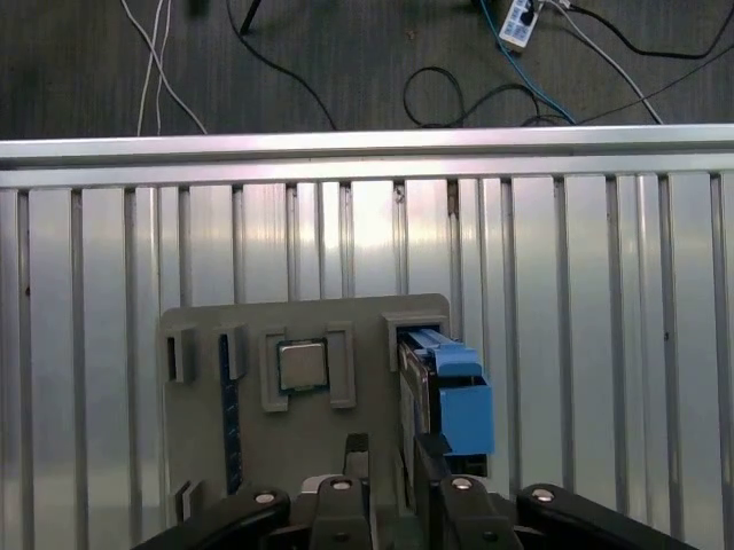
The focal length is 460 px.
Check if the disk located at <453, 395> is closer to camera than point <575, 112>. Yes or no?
Yes.
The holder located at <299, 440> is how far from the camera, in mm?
Relative to the camera, the holder located at <299, 440> sits at a depth of 324 millimeters.
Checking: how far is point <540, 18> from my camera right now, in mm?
The distance between the camera and point <540, 18> comes out to 1200 millimeters.
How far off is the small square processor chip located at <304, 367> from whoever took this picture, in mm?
The small square processor chip located at <304, 367> is at a depth of 317 millimeters.
